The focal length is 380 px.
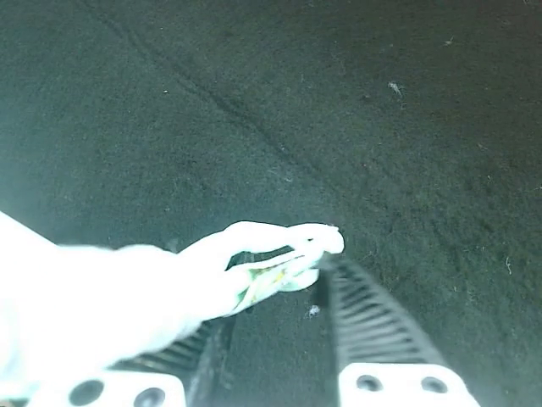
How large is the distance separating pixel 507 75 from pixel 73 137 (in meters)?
0.293

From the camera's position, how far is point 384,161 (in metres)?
0.238

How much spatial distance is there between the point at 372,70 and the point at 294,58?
0.055 metres

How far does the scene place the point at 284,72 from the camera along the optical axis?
268 millimetres

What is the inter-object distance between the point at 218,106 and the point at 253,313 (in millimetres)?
135

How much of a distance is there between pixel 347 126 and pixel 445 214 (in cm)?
8.0

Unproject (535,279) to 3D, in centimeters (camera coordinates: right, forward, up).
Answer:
(14.8, 21.1, -4.5)

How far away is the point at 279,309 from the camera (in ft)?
0.691

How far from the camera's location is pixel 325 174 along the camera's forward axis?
0.774 ft

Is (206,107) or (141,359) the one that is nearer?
(141,359)

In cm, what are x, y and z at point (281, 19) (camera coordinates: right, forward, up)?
(1.1, 28.9, 13.3)

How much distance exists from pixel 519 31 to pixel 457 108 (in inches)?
3.52

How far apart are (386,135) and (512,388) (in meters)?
0.152

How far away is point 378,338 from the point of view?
9.1cm

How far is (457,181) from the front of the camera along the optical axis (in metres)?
0.234

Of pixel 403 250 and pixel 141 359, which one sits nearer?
pixel 141 359

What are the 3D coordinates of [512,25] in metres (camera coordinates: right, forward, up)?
(0.181, 0.281, 0.126)

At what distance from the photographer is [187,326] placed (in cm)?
10.0

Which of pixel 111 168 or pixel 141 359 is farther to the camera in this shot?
pixel 111 168

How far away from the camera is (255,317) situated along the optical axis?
210mm

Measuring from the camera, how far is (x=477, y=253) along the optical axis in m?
0.217
